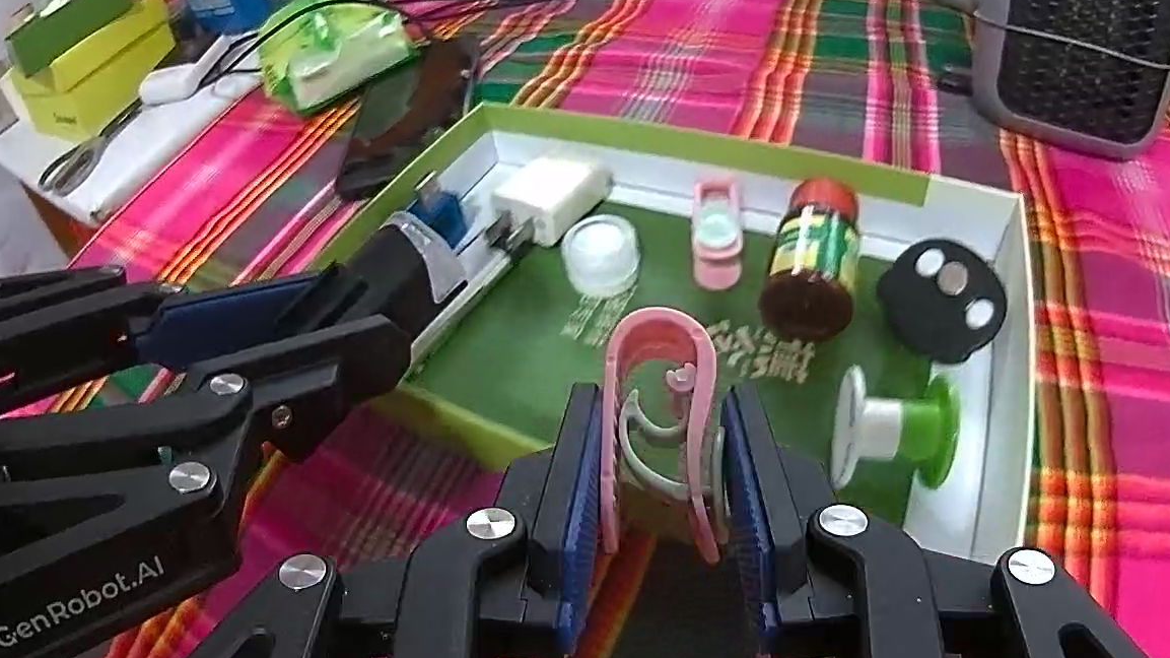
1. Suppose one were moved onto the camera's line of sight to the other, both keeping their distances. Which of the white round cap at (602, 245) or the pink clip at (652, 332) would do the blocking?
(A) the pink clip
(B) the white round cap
A
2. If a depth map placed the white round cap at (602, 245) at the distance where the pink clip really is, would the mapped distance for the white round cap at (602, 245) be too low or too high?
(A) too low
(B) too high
A
